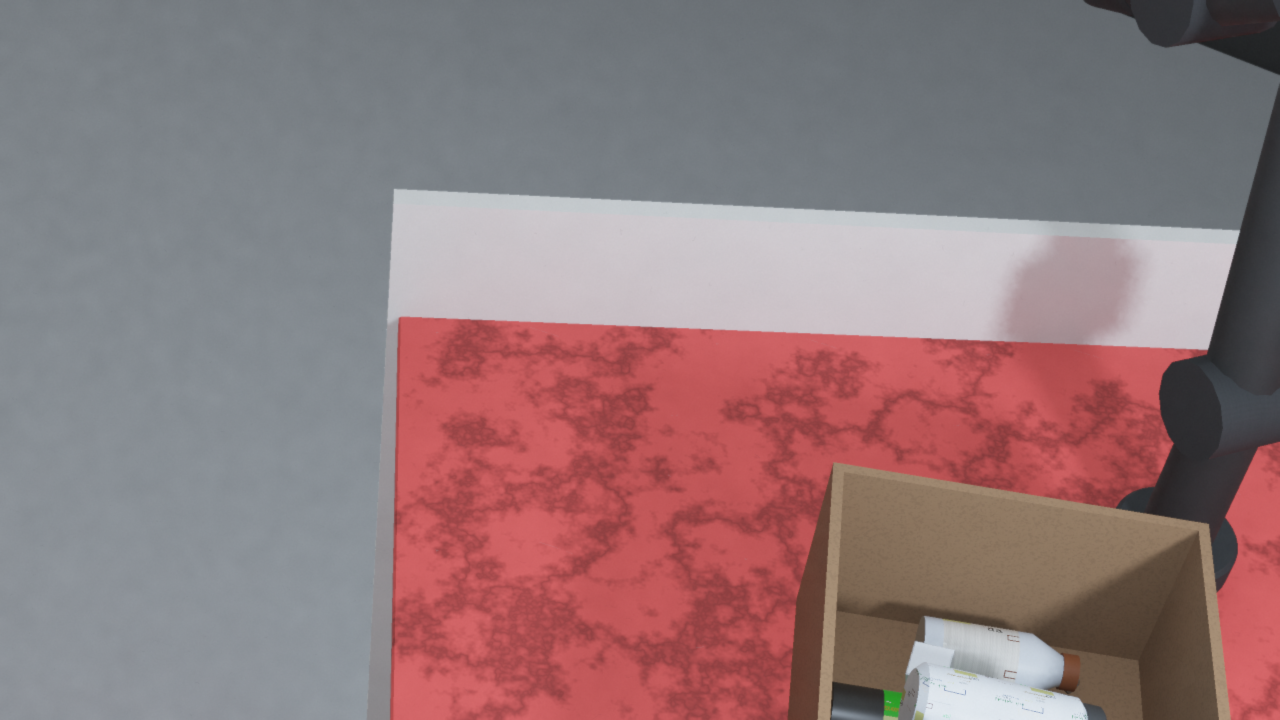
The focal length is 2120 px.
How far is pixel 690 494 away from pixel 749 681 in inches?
8.03

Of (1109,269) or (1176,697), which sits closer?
(1176,697)

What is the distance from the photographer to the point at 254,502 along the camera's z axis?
9.264ft

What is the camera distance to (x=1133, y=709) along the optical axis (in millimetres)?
1743

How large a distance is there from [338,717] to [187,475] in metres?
0.445

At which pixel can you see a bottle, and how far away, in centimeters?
(1002,654), 170.0 centimeters

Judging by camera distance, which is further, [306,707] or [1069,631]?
[306,707]

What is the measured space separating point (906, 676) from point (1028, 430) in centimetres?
40.6

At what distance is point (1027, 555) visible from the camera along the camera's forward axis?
5.601 ft

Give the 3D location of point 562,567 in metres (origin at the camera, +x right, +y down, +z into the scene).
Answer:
(-0.065, 0.174, 1.782)

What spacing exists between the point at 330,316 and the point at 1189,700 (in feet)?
5.729

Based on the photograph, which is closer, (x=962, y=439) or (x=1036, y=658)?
(x=1036, y=658)

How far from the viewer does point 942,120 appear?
11.858 feet

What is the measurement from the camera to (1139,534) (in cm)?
167.6

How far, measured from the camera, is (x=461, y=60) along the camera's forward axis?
3571mm

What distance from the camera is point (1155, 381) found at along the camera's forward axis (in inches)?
80.17

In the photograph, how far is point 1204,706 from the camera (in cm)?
157.3

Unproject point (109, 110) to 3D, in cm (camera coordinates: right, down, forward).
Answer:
(-84.2, -39.6, 336.6)
